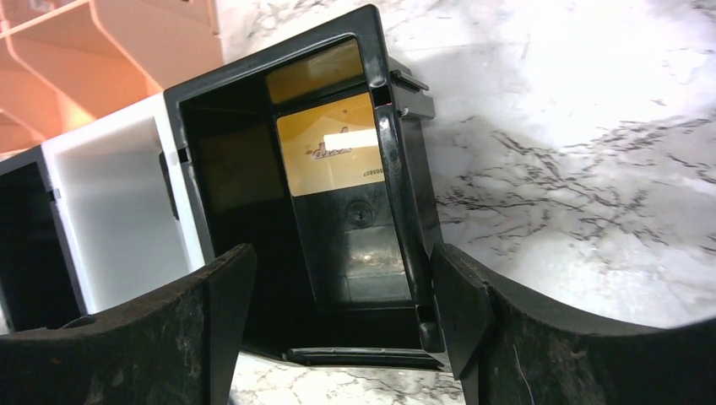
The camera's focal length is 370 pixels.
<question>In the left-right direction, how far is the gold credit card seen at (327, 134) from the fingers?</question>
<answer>1.3 centimetres to the left.</answer>
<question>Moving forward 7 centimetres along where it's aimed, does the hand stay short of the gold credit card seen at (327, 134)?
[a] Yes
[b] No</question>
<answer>[a] Yes</answer>
